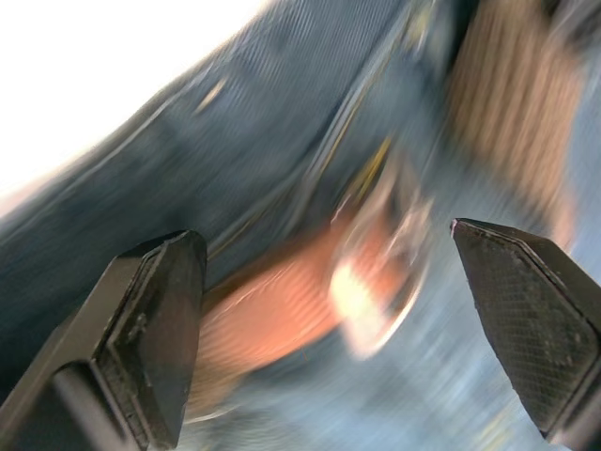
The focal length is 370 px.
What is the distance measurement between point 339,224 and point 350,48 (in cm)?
5.0

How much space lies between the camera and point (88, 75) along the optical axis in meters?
0.080

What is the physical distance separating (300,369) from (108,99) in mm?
87

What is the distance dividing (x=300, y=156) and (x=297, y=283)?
3.5 centimetres

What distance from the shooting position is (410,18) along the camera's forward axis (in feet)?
0.359

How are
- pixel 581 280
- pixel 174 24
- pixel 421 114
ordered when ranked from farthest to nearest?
1. pixel 421 114
2. pixel 174 24
3. pixel 581 280

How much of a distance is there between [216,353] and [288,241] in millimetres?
35

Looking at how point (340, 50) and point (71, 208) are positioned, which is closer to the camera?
point (71, 208)

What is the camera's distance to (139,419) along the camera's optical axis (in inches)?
2.42

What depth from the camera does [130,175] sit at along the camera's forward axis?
0.085m

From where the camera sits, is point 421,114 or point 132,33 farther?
point 421,114

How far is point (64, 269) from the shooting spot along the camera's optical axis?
0.270ft

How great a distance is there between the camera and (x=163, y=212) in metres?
0.090

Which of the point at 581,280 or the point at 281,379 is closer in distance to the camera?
the point at 581,280

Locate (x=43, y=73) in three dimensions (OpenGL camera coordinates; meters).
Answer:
(-0.055, 0.032, -0.077)

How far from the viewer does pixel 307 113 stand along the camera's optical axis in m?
0.102

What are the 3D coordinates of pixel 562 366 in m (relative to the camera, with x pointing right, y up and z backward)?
(0.045, -0.025, -0.063)

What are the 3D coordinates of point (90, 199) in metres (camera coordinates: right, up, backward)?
(-0.047, 0.005, -0.082)

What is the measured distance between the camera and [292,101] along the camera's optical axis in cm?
9.9

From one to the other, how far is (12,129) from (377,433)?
14.4 cm

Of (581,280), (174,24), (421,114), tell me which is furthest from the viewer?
(421,114)

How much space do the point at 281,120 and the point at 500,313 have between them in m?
0.071

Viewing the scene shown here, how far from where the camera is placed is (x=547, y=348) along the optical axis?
2.59 inches
